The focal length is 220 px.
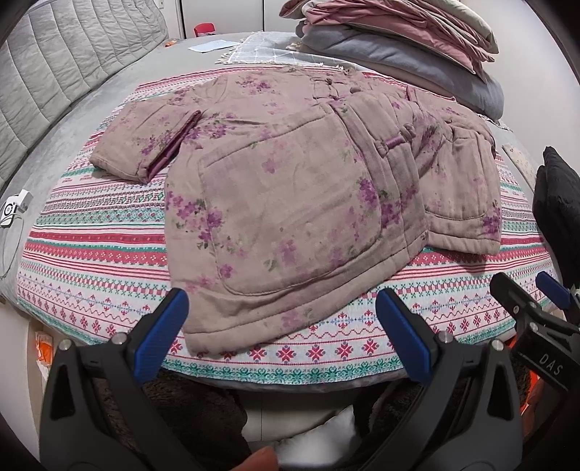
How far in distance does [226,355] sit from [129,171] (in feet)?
0.94

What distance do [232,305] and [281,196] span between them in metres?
0.11

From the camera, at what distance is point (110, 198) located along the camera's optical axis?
0.858 ft

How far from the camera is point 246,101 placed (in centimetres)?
37.2

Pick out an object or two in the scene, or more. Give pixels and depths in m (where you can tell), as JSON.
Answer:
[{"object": "padded mauve jacket", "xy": [290, 195], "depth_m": 0.204}, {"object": "grey padded headboard", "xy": [61, 73]}, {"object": "striped patterned blanket", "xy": [94, 238], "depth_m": 0.227}]

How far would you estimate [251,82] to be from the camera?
0.43 m

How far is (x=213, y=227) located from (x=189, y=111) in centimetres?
24.3

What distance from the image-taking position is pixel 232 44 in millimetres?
761

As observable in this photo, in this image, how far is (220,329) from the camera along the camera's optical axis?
6.99 inches

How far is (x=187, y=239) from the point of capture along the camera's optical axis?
0.671 feet

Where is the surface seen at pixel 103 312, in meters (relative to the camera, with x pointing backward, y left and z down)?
(-0.181, 0.202, 0.094)

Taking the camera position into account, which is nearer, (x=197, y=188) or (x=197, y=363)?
(x=197, y=363)

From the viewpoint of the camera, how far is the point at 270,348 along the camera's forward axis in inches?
7.39

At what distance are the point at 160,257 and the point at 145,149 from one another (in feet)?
0.59

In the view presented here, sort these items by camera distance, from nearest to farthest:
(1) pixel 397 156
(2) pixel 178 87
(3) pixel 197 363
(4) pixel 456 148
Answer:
(3) pixel 197 363, (1) pixel 397 156, (4) pixel 456 148, (2) pixel 178 87

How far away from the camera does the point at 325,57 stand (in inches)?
23.18

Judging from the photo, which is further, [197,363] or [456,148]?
[456,148]

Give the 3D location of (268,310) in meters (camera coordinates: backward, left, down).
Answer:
(-0.191, 0.012, 0.072)
